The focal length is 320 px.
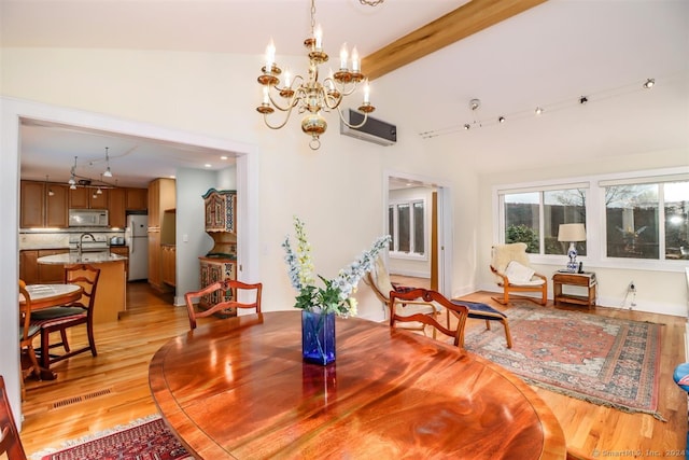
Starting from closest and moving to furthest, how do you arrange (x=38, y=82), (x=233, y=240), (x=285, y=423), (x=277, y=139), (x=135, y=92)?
(x=285, y=423)
(x=38, y=82)
(x=135, y=92)
(x=277, y=139)
(x=233, y=240)

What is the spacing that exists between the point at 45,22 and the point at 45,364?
262 centimetres

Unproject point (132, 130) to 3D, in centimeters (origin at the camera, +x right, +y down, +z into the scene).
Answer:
(-155, -73, 236)

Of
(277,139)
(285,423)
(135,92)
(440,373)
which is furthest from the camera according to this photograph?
(277,139)

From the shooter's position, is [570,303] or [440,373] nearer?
[440,373]

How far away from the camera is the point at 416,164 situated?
16.3 ft

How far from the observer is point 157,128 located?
97.3 inches

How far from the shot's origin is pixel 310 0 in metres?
2.20

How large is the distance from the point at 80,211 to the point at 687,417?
31.7 feet

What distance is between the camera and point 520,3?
2277 mm

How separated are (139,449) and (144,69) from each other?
2.57 meters

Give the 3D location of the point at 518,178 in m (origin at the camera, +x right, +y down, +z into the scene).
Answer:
(3.36, -1.00, 6.22)

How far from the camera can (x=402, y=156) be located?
4.71 m

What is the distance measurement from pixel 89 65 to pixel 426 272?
287 inches

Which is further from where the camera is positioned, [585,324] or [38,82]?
[585,324]

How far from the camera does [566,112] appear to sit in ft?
14.0

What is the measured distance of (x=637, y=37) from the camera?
115 inches

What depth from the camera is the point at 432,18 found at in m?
2.71

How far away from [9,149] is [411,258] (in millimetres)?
7522

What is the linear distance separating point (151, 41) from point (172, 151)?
228 centimetres

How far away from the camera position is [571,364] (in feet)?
9.89

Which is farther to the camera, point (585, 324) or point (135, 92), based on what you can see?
point (585, 324)

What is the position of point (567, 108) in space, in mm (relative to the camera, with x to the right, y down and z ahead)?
(2875, -1566, 4137)
